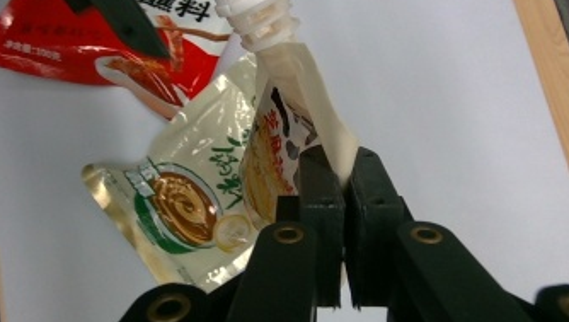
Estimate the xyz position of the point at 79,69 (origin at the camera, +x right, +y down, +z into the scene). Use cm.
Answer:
(-14.7, -6.6, 27.0)

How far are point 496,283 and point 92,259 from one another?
0.271 metres

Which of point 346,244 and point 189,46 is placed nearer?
point 346,244

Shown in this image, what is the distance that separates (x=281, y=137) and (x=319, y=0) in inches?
10.34

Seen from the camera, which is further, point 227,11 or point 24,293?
point 24,293

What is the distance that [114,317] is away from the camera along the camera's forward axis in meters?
0.262

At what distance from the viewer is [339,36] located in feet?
1.099

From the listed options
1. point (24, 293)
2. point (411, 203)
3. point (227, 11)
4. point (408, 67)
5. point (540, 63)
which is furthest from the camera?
point (540, 63)

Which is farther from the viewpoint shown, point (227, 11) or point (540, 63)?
point (540, 63)

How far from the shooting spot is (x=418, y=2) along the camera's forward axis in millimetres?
360

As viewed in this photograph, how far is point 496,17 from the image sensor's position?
1.237 feet

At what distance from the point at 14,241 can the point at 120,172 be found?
83 mm

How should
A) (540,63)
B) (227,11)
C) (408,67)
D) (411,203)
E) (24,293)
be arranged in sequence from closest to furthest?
(227,11), (24,293), (411,203), (408,67), (540,63)

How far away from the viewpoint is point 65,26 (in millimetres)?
267

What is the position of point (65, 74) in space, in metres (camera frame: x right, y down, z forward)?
(-0.157, -0.063, 0.272)

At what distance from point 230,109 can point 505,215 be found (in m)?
0.270

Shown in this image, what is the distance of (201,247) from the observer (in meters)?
0.270

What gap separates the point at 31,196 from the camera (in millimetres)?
264

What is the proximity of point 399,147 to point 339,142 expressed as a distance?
0.253 metres

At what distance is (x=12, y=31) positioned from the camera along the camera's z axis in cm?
26.5

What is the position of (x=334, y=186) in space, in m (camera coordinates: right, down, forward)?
(0.012, 0.006, 0.085)

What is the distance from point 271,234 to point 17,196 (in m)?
0.263

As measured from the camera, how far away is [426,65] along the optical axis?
0.349m
